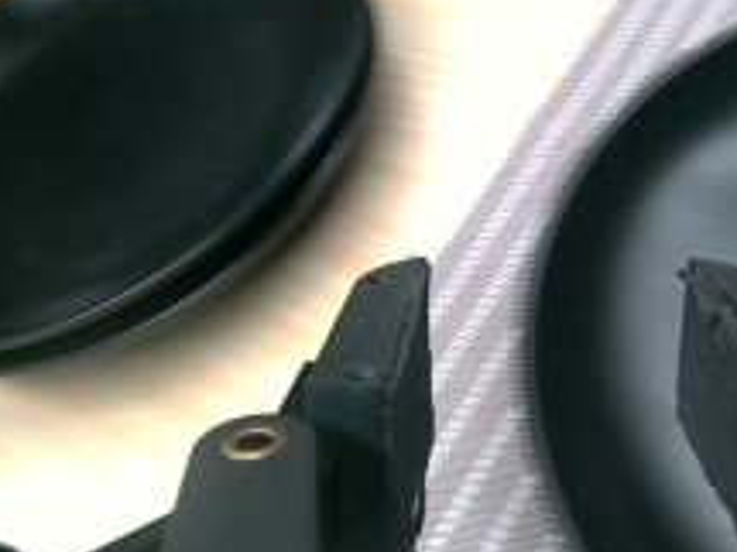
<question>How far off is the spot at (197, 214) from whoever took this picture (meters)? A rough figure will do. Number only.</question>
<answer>0.27</answer>
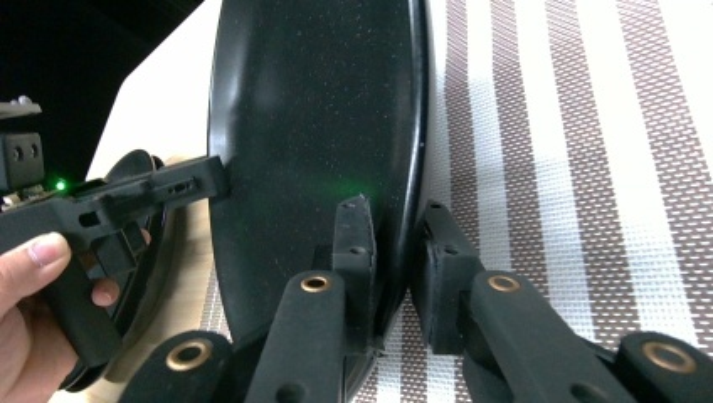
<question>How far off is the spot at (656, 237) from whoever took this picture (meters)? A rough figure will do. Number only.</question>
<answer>0.11</answer>
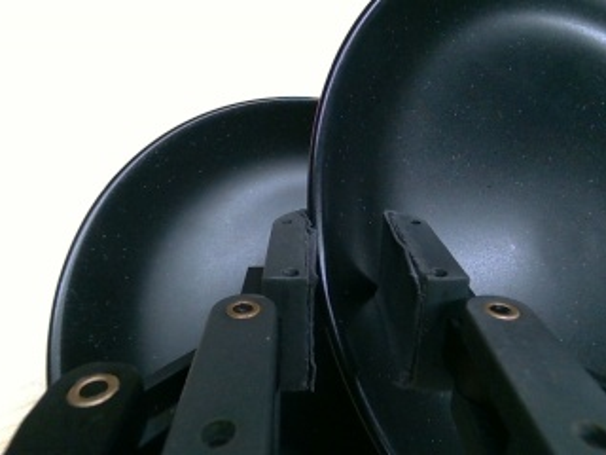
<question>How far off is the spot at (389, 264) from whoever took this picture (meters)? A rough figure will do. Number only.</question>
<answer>0.09</answer>
